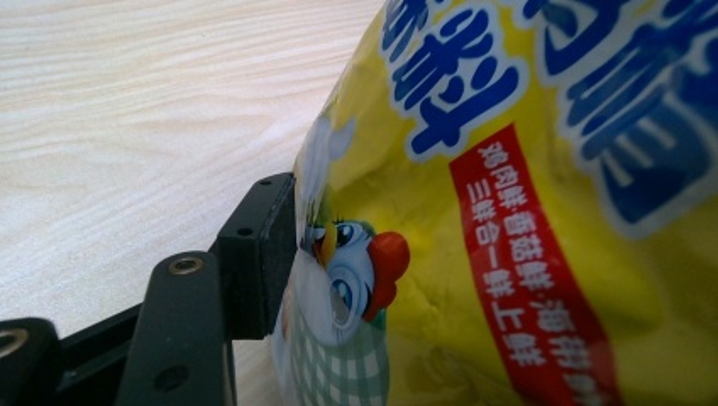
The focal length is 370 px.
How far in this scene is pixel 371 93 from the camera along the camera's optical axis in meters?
0.074

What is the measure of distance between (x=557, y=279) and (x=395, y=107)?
0.042 metres

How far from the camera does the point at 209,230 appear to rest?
162mm

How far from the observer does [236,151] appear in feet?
0.620

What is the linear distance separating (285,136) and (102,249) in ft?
0.340

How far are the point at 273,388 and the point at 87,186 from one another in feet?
0.369

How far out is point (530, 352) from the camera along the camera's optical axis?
0.139 ft

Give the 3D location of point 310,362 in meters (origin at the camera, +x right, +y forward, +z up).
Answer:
(-0.010, 0.080, -0.035)

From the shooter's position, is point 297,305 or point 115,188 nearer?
point 297,305

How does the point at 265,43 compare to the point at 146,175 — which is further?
the point at 265,43

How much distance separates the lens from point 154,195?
0.161 metres

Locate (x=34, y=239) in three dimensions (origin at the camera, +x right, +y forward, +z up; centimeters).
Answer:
(-12.0, 13.6, -1.3)

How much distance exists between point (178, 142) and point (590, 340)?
185 millimetres

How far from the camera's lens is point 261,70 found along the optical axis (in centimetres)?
22.7

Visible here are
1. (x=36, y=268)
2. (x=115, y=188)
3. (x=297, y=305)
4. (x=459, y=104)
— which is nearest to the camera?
(x=459, y=104)

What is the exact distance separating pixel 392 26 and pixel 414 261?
0.047 metres

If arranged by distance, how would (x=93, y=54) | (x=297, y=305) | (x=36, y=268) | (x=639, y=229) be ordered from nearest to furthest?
1. (x=639, y=229)
2. (x=297, y=305)
3. (x=36, y=268)
4. (x=93, y=54)

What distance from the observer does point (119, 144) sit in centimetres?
16.7

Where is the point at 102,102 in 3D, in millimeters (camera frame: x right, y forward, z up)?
(-123, 175, 49)

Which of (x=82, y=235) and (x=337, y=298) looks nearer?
(x=337, y=298)

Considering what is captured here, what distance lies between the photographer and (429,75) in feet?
0.218

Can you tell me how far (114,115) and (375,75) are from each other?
0.156 meters

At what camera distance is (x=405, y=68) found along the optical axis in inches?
2.66
